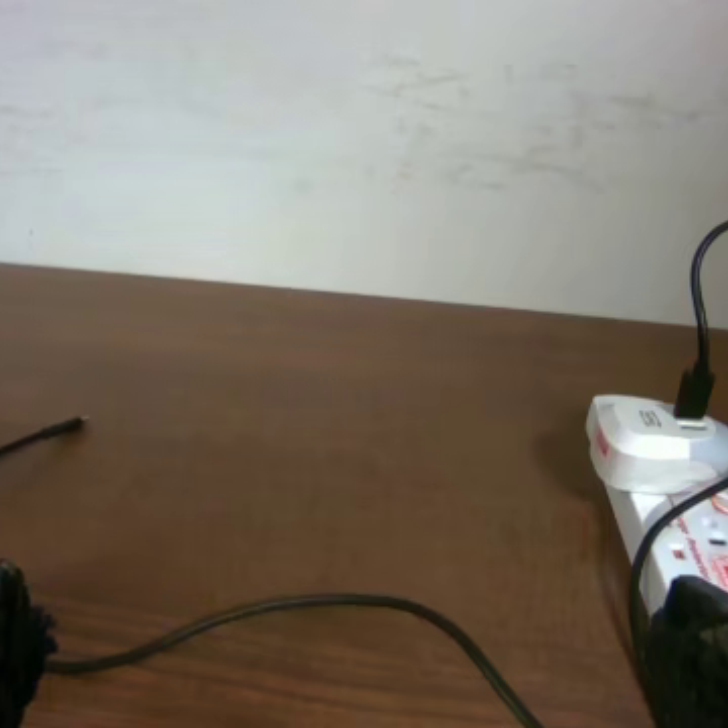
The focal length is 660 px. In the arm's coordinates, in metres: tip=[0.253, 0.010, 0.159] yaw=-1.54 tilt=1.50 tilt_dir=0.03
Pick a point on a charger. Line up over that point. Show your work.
Charger: at (73, 423)
Spot straight below the gripper: below the picture
Gap right in the picture ≈ -0.170 m
Gap up in the picture ≈ 0.280 m
Picture right, in the arm's axes = (cos(yaw), sin(yaw)) = (cos(-1.54), sin(-1.54)) = (0.031, -1.000)
Picture up, in the arm's axes = (-sin(yaw), cos(yaw)) = (1.000, 0.031)
Move = gap right * picture right + gap up * picture up = -0.170 * (0.031, -1.000) + 0.280 * (1.000, 0.031) = (0.275, 0.179) m
New position = tip + move = (0.253, 0.010) + (0.275, 0.179) = (0.528, 0.189) m
Length of the move = sqrt(0.275^2 + 0.179^2) = 0.328 m
Lined up to begin with (within 0.02 m)? 0.328 >= 0.02, so no
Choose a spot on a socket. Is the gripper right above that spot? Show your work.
Socket: at (712, 536)
Spot straight below the gripper: below the picture
Gap right in the picture ≈ 0.187 m
Gap up in the picture ≈ 0.177 m
Picture right, in the arm's axes = (cos(yaw), sin(yaw)) = (cos(-1.54), sin(-1.54)) = (0.031, -1.000)
Picture up, in the arm's axes = (-sin(yaw), cos(yaw)) = (1.000, 0.031)
Move = gap right * picture right + gap up * picture up = 0.187 * (0.031, -1.000) + 0.177 * (1.000, 0.031) = (0.183, -0.182) m
New position = tip + move = (0.253, 0.010) + (0.183, -0.182) = (0.436, -0.172) m
Length of the move = sqrt(0.183^2 + (-0.182)^2) = 0.258 m
Lined up (within 0.02 m)? 0.258 >= 0.02, so no
